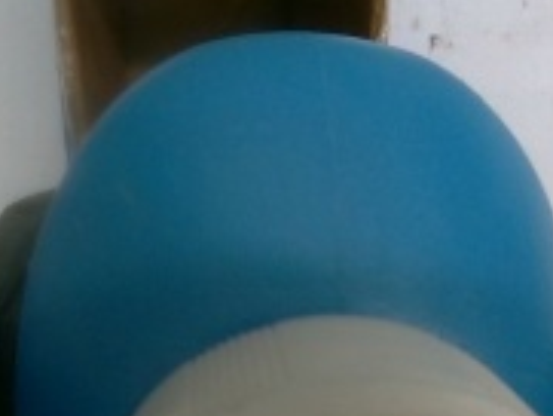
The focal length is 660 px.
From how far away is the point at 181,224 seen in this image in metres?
0.070

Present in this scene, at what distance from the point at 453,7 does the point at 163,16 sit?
15.7cm

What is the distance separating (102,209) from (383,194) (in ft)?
0.102

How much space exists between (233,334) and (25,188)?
33.3 centimetres

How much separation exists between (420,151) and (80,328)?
4.3 centimetres

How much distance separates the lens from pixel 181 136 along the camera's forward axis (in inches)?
2.97

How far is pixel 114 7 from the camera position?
0.311 meters

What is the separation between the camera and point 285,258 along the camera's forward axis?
0.226ft

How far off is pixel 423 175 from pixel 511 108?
0.336 m

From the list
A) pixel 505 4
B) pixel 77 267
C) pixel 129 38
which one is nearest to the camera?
pixel 77 267

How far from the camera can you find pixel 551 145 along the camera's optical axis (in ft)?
1.299

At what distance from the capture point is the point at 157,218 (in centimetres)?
7.1

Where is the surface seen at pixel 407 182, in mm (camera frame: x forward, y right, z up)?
(76, 14, 3)

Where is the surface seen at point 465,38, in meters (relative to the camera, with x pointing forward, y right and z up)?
(0.377, 0.102, 0.093)

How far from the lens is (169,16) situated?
0.348 metres

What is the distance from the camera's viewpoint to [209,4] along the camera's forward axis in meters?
0.349

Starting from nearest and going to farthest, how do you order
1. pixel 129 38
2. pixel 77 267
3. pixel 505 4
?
pixel 77 267
pixel 129 38
pixel 505 4

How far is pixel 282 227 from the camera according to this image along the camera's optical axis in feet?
0.230

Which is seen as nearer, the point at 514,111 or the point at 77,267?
the point at 77,267

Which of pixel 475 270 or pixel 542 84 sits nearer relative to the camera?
pixel 475 270

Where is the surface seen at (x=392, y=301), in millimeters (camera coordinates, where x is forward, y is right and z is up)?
(70, 12, -9)

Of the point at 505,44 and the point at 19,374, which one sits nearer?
the point at 19,374

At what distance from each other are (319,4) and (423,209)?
0.223 m
